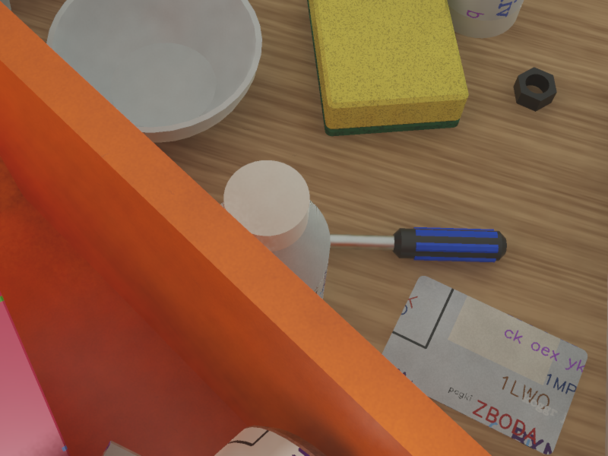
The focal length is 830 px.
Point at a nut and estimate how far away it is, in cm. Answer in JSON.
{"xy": [538, 81], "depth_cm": 45.1}
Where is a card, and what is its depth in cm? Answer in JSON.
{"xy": [486, 363], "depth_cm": 38.4}
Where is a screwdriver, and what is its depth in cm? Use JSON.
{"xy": [431, 244], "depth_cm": 39.5}
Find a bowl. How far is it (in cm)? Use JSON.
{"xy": [163, 58], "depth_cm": 45.1}
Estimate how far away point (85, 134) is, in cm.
23.4
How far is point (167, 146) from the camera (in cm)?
43.1
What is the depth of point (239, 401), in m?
0.337
